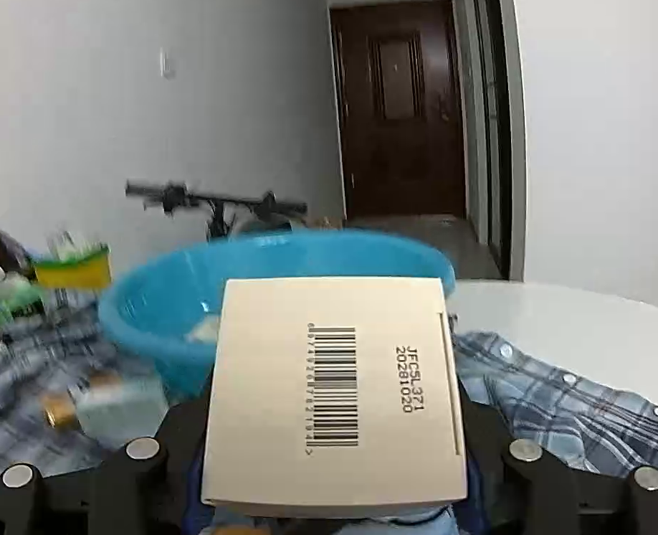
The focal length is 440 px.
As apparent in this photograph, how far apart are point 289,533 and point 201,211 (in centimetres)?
165.4

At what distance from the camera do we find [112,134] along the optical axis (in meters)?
1.180

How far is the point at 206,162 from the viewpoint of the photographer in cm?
176.4

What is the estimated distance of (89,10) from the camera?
3.244 ft

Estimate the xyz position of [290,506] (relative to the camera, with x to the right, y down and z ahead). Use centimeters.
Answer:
(-0.7, 4.5, 7.4)

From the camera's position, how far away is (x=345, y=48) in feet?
13.091

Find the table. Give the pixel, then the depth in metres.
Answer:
(654, 346), 0.392 metres

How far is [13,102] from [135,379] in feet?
2.690

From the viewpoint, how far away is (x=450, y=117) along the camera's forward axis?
13.002ft

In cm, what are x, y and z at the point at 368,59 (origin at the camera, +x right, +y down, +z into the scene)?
(38.5, -203.1, 398.0)

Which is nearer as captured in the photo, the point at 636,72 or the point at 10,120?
the point at 10,120

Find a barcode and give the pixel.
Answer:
[334, 395]

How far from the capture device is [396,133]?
4.155 meters

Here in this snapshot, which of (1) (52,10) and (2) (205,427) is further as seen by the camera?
(1) (52,10)

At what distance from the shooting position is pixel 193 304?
20.68 inches

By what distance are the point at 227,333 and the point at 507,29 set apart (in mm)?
1865

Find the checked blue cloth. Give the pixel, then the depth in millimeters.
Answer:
[654, 455], 234 millimeters

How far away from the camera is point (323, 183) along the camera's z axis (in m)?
3.686

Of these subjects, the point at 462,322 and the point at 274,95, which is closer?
the point at 462,322

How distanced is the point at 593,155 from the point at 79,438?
1724 mm
